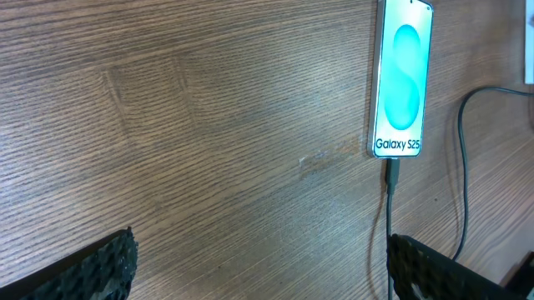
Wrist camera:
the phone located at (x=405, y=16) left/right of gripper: right
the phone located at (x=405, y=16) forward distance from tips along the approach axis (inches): 7
